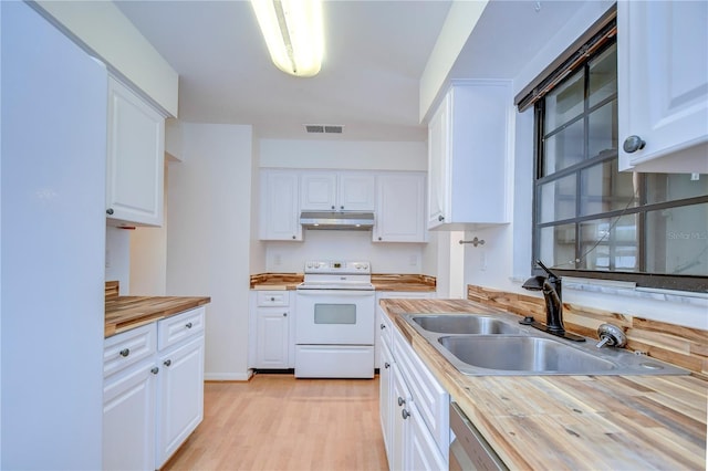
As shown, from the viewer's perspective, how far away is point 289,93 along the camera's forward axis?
2393 millimetres

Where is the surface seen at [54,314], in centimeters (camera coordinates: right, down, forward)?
(-84, 22, 90)

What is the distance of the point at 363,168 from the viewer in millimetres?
3443

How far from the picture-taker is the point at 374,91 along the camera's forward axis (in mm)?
2336

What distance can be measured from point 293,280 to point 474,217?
238 cm

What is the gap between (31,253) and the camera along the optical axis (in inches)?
32.7

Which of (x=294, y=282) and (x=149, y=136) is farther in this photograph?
(x=294, y=282)

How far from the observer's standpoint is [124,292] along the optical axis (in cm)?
212

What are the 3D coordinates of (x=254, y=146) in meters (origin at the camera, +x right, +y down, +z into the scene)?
(-1.00, -0.90, 3.22)

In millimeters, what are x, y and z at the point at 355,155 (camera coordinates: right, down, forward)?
(18, -864, 3447)

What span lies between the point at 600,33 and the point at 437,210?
3.49 feet

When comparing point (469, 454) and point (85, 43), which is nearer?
point (469, 454)

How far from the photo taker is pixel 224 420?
228cm

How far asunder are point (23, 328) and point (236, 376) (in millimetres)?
2447

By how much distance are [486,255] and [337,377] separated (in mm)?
1908

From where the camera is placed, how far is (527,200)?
169cm

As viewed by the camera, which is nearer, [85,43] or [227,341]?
[85,43]

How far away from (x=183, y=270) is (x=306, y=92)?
198 cm

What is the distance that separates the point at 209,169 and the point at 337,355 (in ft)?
7.09

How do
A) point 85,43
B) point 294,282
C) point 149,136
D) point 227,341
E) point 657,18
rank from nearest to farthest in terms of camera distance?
point 657,18 → point 85,43 → point 149,136 → point 227,341 → point 294,282

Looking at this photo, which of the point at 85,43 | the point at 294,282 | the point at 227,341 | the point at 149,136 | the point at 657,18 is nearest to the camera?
the point at 657,18

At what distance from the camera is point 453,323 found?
5.16 ft

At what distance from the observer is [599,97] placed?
1248 millimetres
